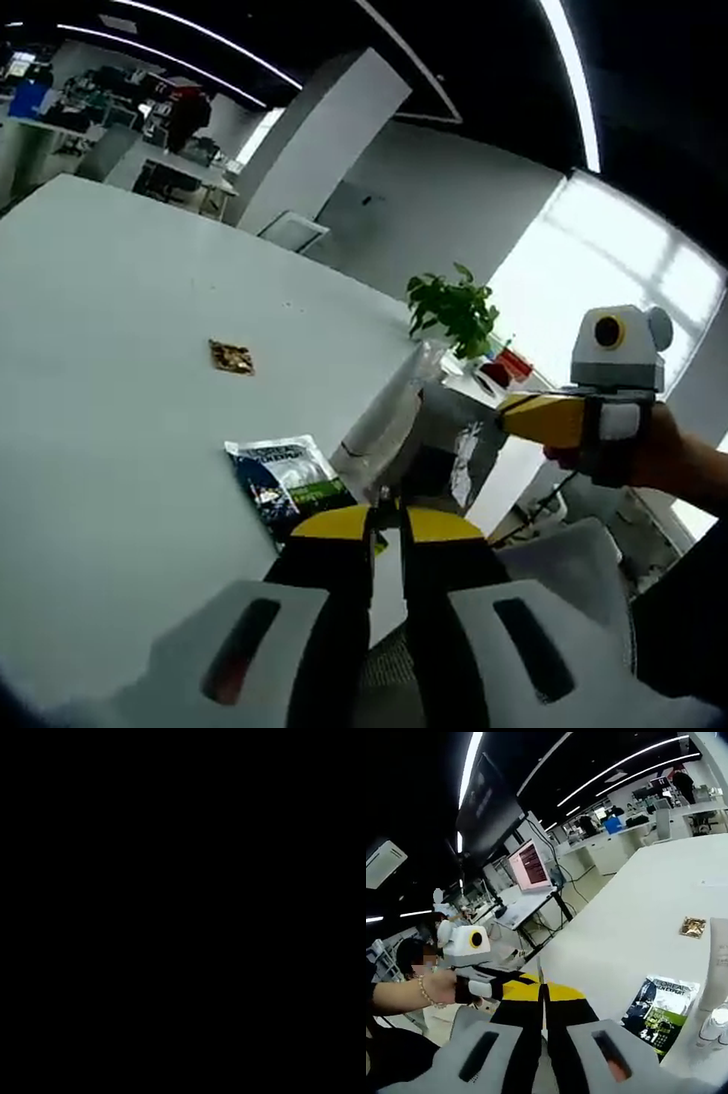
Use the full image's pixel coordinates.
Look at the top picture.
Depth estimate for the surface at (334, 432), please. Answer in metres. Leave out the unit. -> 0.425
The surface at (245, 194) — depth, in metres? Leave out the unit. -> 2.523
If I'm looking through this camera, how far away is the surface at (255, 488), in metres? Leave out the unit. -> 0.268
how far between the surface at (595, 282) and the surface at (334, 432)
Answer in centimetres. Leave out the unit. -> 263.1
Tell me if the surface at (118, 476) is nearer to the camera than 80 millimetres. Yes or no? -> No.
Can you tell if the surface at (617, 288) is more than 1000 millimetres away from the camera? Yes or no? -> Yes.
